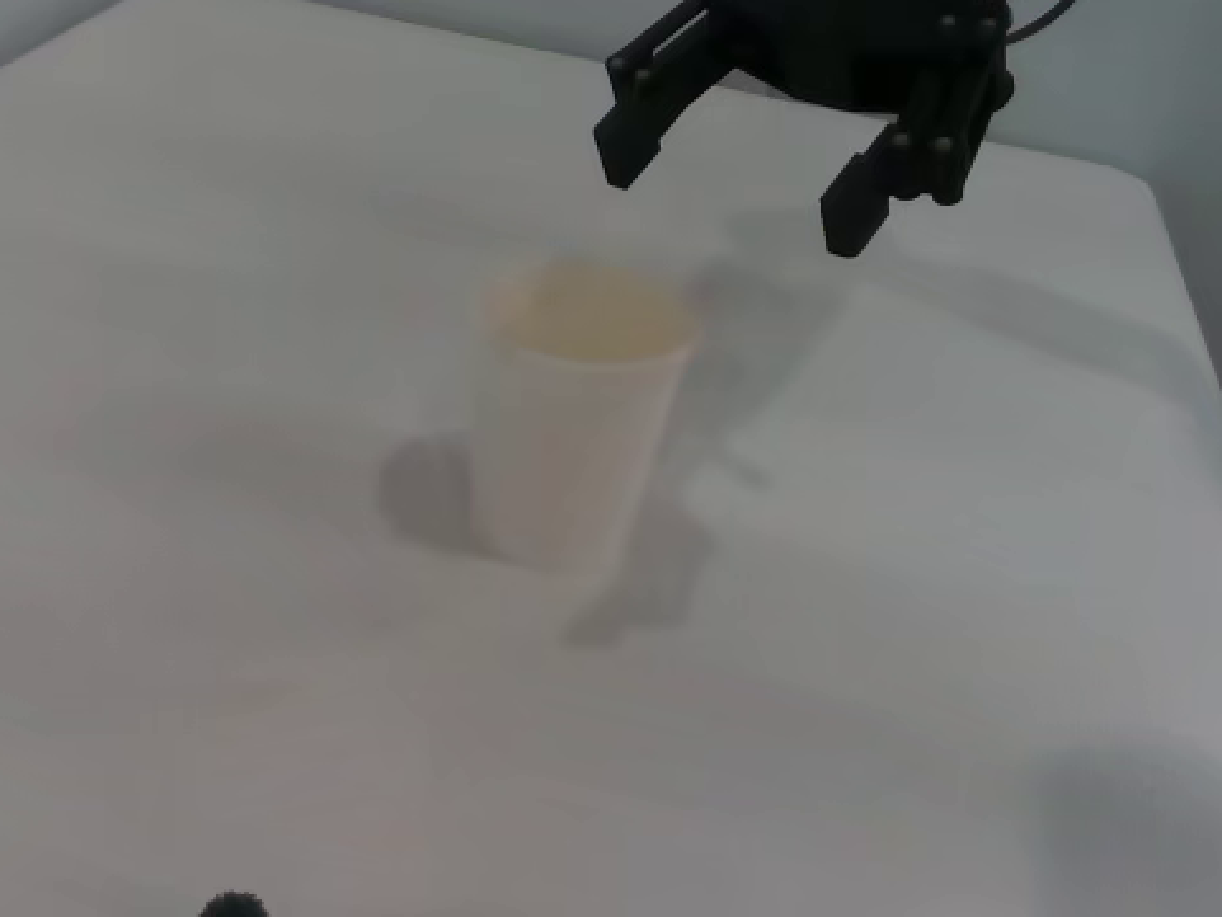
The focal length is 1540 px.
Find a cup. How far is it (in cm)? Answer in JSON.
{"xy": [580, 422], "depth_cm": 45.2}
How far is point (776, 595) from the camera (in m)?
0.501
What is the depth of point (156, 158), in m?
0.719
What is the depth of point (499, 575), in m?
0.489
